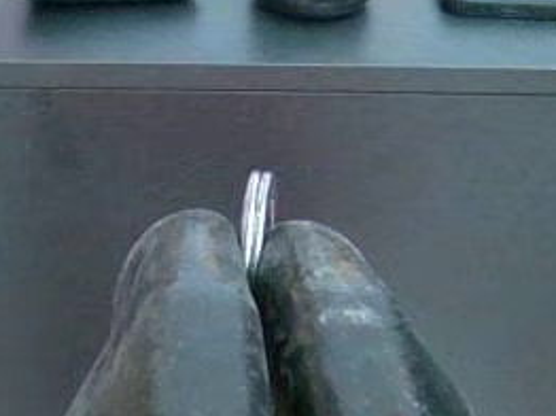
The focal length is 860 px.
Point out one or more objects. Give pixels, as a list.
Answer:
- thin silver ring [253,194]

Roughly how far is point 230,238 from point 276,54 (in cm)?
40.7

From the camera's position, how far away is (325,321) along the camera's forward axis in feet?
0.23

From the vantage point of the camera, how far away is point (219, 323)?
67mm

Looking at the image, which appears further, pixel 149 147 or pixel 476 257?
pixel 476 257

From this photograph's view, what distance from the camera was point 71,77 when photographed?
473 millimetres

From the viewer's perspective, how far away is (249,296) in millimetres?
75

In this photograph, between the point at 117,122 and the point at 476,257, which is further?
the point at 476,257

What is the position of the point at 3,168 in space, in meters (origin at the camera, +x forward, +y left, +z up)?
(0.508, 0.166, 0.024)

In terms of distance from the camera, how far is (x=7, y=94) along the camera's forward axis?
0.48 metres

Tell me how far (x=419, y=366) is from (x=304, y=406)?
0.033 feet

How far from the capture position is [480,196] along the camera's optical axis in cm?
54.0

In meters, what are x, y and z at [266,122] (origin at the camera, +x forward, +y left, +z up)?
(0.498, 0.008, 0.049)

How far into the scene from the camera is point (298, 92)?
0.49 meters

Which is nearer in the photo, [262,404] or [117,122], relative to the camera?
[262,404]

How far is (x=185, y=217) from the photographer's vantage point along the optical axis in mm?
89

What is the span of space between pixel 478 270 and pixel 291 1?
0.713 feet
